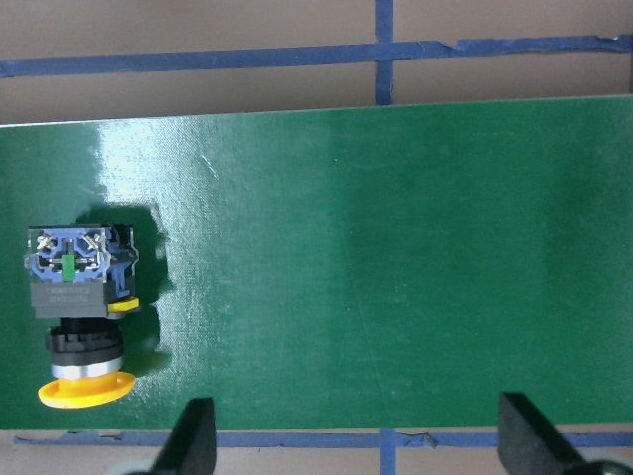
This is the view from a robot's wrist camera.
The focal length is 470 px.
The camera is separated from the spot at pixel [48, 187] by 8.5 inches.
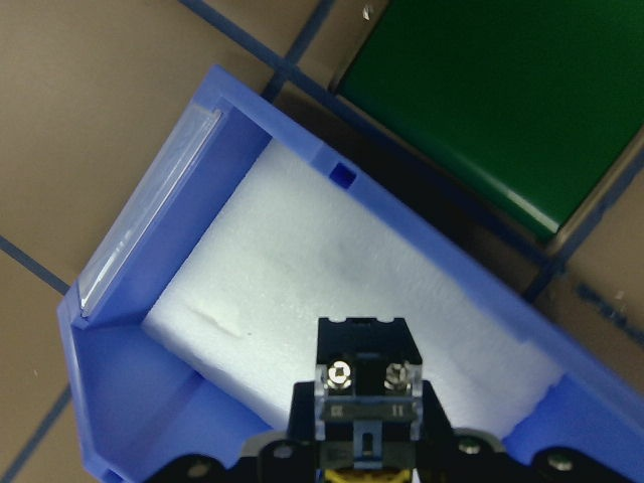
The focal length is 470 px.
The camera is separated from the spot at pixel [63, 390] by 14.8 inches.
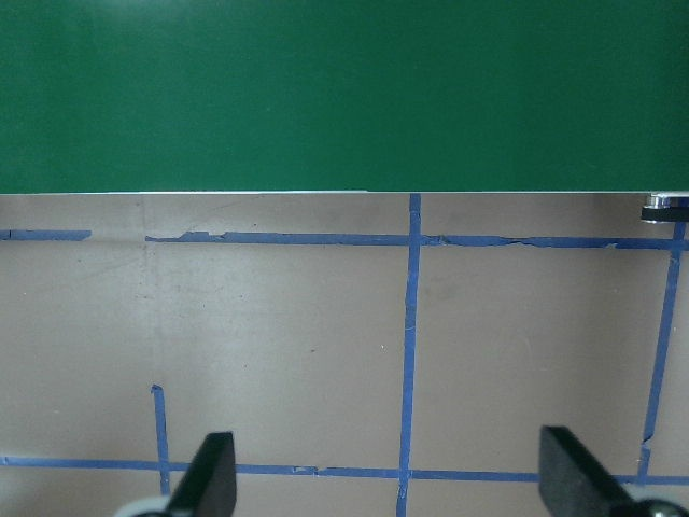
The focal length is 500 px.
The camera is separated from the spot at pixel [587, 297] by 18.2 inches.
